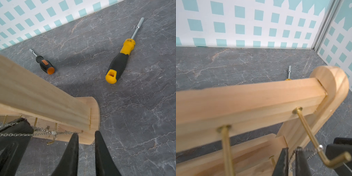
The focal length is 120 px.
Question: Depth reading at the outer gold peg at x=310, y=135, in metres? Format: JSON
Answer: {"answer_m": 0.057}

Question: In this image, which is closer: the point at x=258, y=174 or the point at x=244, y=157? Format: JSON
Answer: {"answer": "point at x=244, y=157"}

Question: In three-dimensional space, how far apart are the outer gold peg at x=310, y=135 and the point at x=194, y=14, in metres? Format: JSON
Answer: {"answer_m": 0.436}

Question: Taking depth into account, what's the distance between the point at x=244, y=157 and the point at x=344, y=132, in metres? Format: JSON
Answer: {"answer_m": 0.259}

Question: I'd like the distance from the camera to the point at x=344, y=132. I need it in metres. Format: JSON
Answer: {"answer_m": 0.253}

